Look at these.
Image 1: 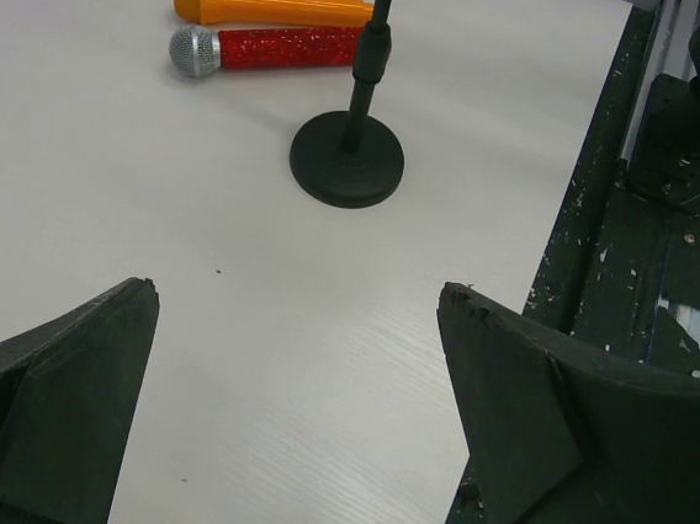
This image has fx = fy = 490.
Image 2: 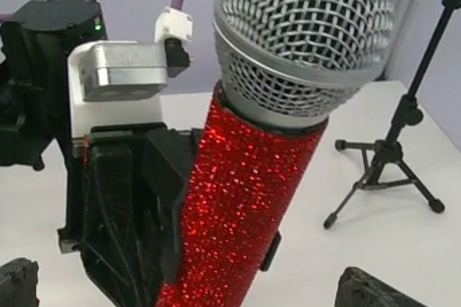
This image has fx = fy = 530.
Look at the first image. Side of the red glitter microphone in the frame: left.
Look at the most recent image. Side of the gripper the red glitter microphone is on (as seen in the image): right
